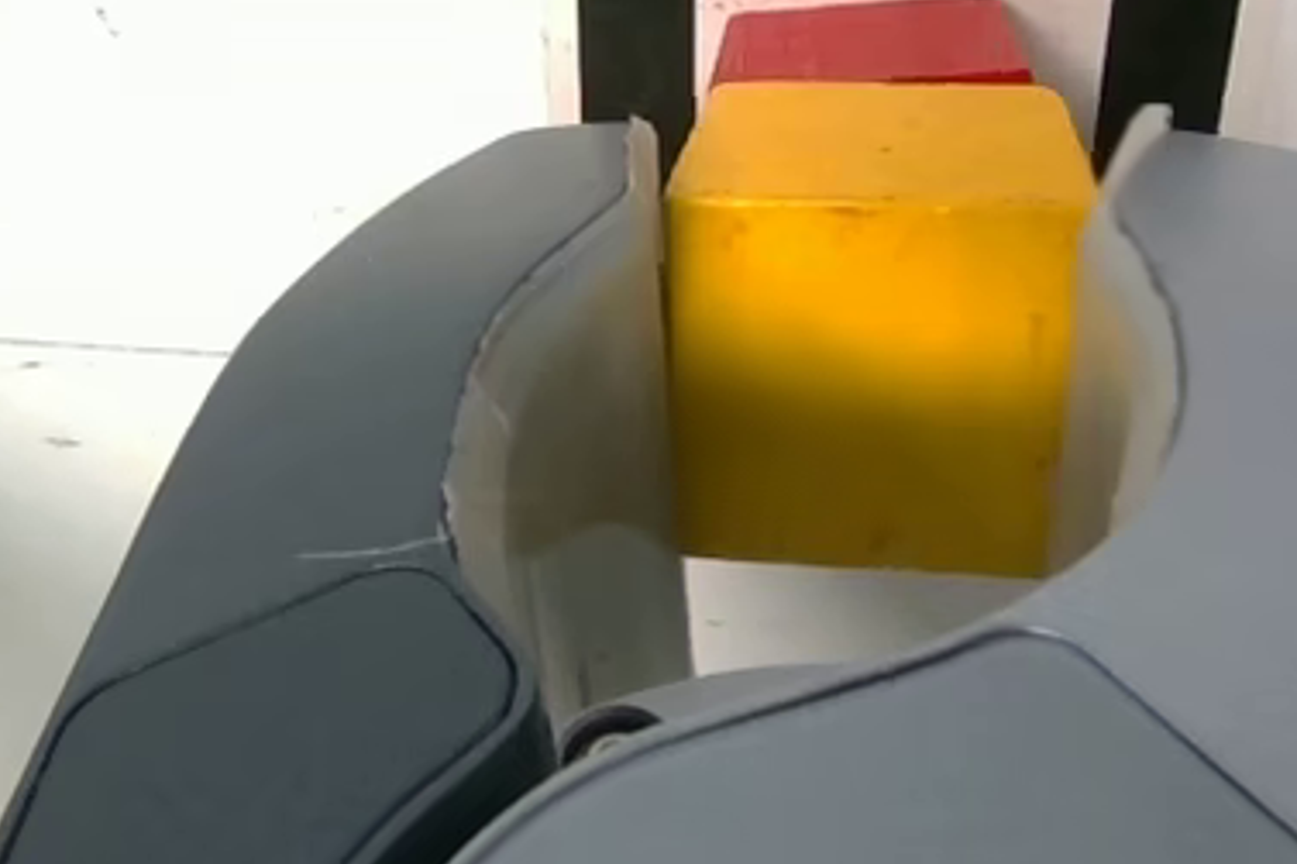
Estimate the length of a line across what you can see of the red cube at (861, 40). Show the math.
Actual span: about 4.1 cm
Edges: (719, 43), (1022, 37)
Span in pixels = sqrt((1022 - 719)^2 + (43 - 37)^2) = 303 px
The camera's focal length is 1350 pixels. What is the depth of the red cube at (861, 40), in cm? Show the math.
Distance from the camera = focal length * actual span / span in pixels = 1350 * 4.1 / 303 = 18.3 cm
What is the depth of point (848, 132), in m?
0.13
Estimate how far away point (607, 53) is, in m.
0.21
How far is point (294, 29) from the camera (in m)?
0.21
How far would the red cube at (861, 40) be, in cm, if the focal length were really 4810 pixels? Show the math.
Distance from the camera = focal length * actual span / span in pixels = 4810 * 4.1 / 303 = 65.1 cm
